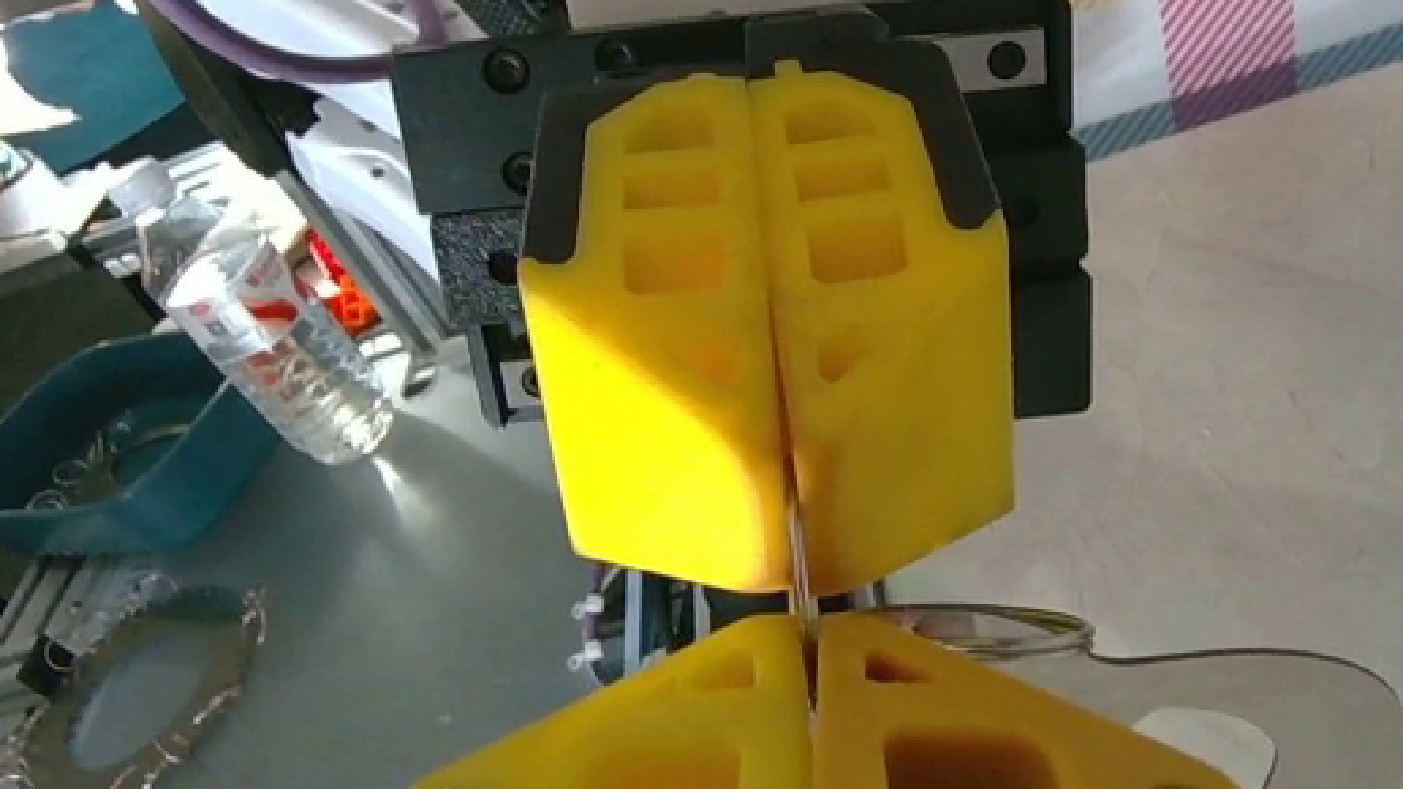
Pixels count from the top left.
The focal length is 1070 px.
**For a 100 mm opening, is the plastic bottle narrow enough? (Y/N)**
Y.

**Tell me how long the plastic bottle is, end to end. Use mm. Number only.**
227

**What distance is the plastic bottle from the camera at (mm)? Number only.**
622

